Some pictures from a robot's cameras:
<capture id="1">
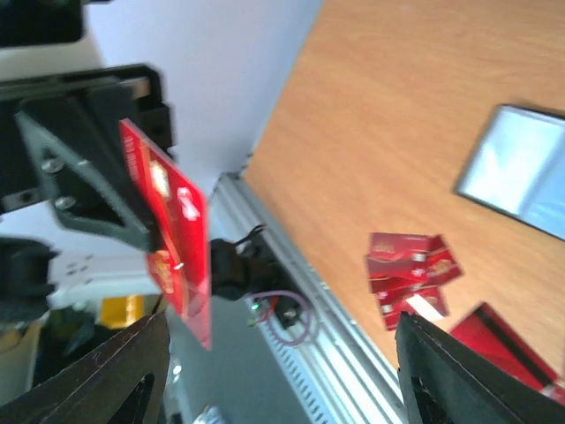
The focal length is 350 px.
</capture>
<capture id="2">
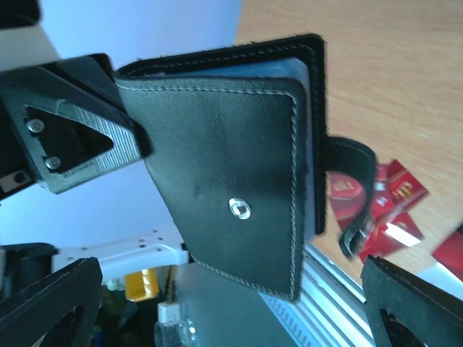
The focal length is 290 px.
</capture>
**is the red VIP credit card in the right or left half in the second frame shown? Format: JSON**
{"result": "right"}

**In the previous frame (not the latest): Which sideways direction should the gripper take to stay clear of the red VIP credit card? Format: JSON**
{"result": "left"}

